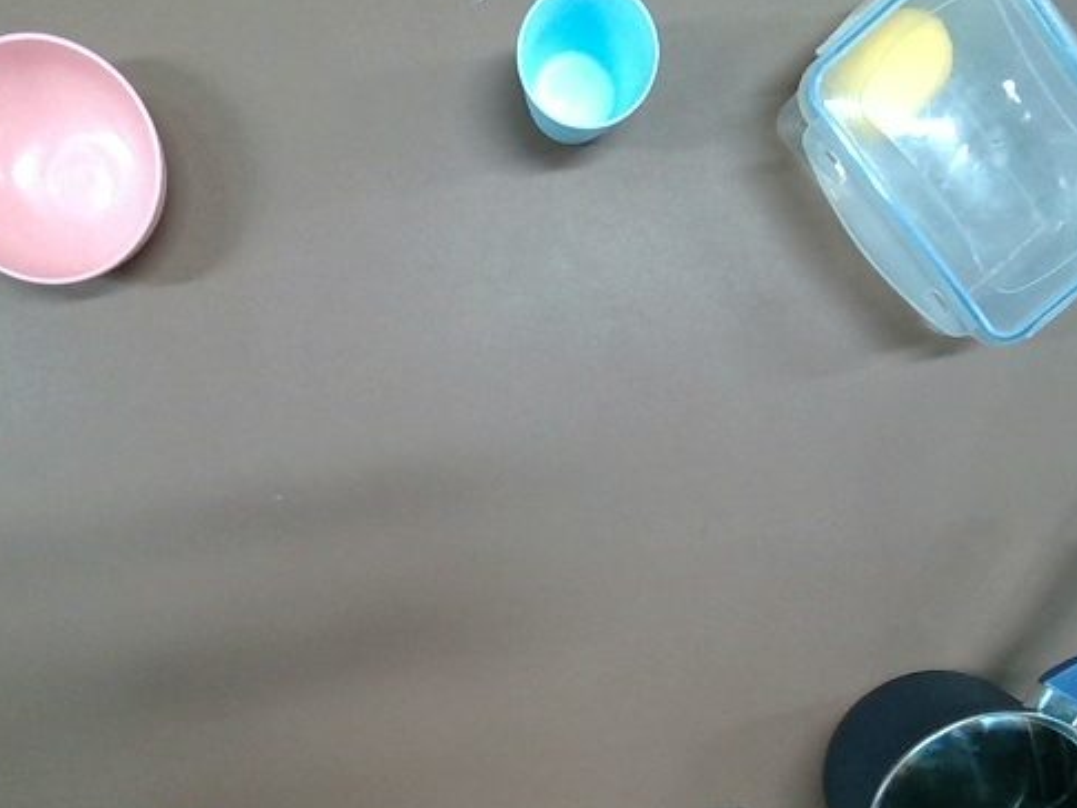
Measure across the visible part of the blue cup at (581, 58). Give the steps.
Real size ≈ 8.9 cm
Endpoints: (525, 87), (654, 22)
Size in pixels = √((654 − 525)² + (87 − 22)²) = 144 px
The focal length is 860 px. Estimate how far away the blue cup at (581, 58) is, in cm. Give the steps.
Depth = focal length × real size ÷ size in pixels = 860 × 8.9 ÷ 144 = 53.2 cm
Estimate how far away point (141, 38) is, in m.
0.526
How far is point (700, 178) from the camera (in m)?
0.550
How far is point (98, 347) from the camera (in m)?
0.559
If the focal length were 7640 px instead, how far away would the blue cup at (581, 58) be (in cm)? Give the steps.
Depth = focal length × real size ÷ size in pixels = 7640 × 8.9 ÷ 144 = 472.2 cm
